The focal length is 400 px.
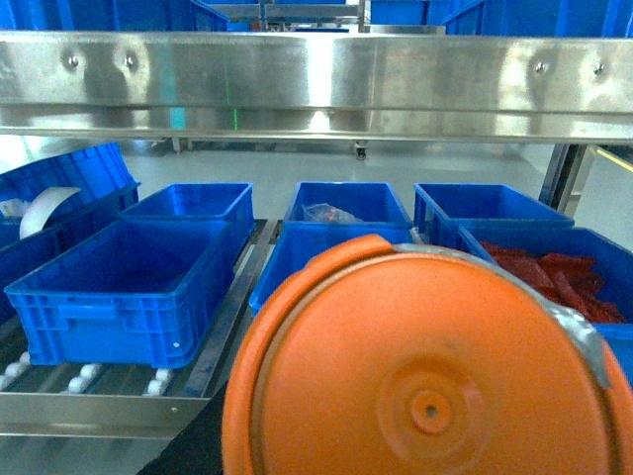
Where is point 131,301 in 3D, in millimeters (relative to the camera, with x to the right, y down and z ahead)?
(-340, 97, 704)

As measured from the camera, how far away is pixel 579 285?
0.97 meters

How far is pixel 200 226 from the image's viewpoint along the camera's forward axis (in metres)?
1.10

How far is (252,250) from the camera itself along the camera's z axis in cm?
135.0

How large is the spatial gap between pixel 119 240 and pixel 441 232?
895 millimetres

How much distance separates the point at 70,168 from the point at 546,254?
1.35m

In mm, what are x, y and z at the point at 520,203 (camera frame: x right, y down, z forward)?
(665, -146, 1332)

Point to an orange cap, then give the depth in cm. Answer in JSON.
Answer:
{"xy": [425, 367], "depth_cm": 9.3}

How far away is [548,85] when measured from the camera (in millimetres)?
400

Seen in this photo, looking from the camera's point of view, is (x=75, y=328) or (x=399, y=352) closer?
(x=399, y=352)

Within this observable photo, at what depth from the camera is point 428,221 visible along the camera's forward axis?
4.228 ft

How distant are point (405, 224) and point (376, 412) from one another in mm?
986

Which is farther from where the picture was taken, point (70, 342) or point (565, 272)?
point (565, 272)

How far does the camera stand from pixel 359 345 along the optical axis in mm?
95

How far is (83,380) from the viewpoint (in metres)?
0.74

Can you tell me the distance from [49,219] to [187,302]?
23.99 inches

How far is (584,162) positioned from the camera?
1.24m

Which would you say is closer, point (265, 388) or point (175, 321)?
point (265, 388)
